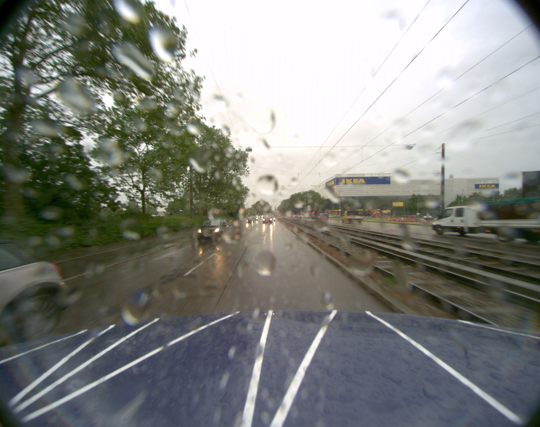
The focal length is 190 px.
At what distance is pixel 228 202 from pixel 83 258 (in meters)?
49.6

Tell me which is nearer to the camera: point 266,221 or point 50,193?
point 50,193

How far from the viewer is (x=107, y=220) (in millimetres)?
12937

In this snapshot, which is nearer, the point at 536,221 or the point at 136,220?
the point at 536,221

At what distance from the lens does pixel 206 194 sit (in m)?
33.8

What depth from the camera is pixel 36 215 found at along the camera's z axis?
30.7ft

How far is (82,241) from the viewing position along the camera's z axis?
9.59 meters

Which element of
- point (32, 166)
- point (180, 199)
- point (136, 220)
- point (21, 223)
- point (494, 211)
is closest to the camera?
point (21, 223)

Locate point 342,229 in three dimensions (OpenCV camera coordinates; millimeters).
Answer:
(7648, 1486, 20194)

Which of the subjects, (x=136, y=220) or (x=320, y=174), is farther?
(x=320, y=174)

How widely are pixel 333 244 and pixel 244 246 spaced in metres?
5.15

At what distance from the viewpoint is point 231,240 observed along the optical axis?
12.9 m

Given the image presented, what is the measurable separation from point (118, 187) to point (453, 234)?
26906 millimetres

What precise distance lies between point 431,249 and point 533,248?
16.4ft

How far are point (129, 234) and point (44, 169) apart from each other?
5364 millimetres

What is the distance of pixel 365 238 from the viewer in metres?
12.3

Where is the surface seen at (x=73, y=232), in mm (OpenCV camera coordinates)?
(-10005, 839, 9582)

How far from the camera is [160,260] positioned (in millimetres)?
7661

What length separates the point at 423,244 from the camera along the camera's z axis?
410 inches

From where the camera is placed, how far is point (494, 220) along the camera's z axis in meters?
11.2

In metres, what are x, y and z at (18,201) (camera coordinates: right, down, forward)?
(-11.05, -0.62, 8.30)

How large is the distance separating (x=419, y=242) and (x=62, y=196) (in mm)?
19429

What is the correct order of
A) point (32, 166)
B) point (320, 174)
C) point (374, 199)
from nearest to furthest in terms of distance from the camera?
point (32, 166) → point (320, 174) → point (374, 199)
